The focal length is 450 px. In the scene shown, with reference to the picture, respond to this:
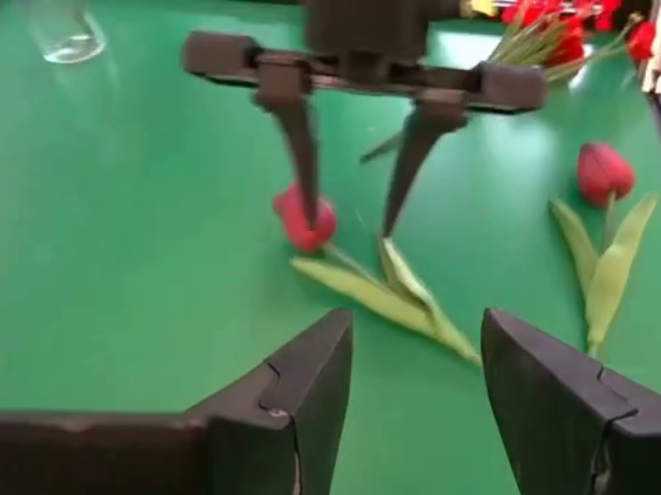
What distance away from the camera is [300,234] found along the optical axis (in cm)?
28.1

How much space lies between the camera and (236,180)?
1.111ft

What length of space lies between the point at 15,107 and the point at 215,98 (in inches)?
6.74

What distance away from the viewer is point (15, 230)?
1.040ft

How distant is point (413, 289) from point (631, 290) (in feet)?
0.46

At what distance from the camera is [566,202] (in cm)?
31.3

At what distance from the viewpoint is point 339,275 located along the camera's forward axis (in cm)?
26.8

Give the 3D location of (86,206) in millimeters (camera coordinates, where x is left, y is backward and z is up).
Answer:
(172, -328, 29)

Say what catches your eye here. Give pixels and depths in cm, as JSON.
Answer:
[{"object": "bud", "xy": [305, 239], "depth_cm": 28.1}]

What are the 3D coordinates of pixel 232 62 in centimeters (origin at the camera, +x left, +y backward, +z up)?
(4.6, -21.5, 8.7)

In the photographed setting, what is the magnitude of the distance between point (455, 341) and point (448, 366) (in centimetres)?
1.4

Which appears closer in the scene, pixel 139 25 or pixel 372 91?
pixel 372 91

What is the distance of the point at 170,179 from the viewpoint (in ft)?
1.12

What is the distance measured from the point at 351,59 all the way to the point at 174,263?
0.17 meters

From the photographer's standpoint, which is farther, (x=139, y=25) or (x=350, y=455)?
(x=139, y=25)

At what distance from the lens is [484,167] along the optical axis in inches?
13.37

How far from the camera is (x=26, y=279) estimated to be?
0.954 ft

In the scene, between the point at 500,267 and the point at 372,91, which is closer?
the point at 372,91
